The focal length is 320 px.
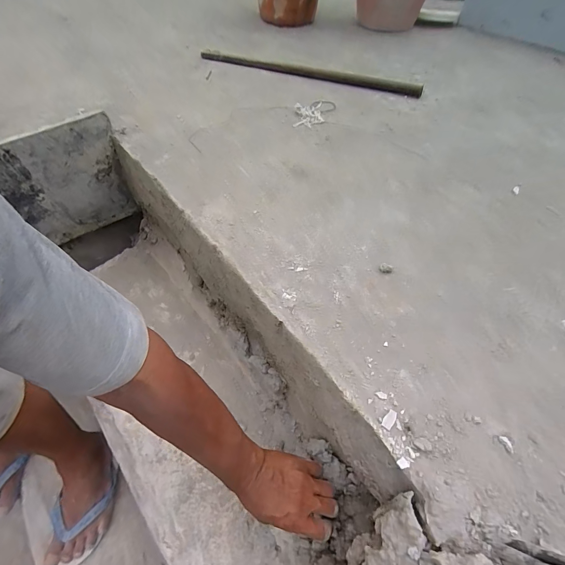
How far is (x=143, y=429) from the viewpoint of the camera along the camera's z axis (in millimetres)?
542

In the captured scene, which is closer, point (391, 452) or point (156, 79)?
point (391, 452)

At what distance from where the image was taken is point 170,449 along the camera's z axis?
525 millimetres

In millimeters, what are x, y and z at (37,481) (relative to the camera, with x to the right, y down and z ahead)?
(-523, 424, 678)

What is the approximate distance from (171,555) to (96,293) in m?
0.44

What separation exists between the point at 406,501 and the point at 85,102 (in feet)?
3.16

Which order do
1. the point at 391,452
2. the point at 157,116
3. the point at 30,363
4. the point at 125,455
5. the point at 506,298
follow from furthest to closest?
the point at 157,116
the point at 125,455
the point at 506,298
the point at 391,452
the point at 30,363

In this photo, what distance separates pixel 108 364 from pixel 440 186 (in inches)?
22.29

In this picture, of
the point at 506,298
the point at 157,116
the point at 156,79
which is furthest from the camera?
the point at 156,79

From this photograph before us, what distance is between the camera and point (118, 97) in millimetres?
754

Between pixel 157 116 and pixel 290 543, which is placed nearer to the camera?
pixel 290 543

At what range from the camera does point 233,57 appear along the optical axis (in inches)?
34.28

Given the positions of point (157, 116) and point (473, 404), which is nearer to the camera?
point (473, 404)

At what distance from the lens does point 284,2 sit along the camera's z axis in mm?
1063

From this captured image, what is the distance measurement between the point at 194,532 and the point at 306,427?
218 millimetres

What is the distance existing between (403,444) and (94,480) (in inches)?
25.18

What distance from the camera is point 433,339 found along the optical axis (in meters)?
0.38

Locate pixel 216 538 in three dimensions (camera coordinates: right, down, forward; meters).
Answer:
(-0.096, 0.369, 0.459)

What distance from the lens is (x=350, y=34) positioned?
1.02 metres

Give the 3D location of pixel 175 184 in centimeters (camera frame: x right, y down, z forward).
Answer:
(-18.7, -17.1, 55.4)

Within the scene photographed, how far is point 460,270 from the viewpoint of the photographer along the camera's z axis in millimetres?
443

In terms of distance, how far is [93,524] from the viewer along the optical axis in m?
0.61

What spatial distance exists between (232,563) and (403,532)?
299 millimetres
